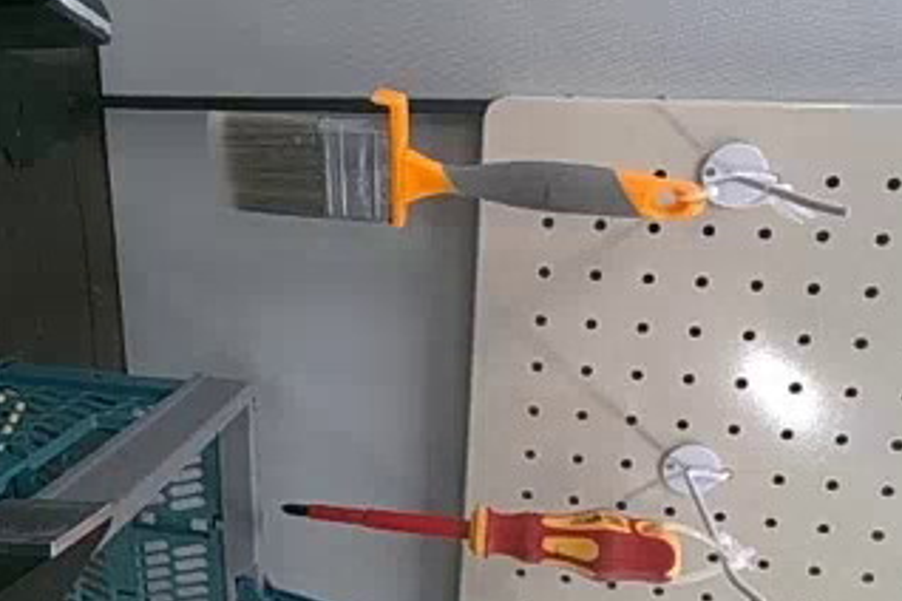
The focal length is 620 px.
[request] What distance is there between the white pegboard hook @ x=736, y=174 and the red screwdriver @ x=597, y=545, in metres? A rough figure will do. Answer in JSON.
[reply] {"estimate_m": 0.19}
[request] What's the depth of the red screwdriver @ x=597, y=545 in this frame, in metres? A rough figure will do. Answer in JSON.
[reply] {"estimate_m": 0.29}
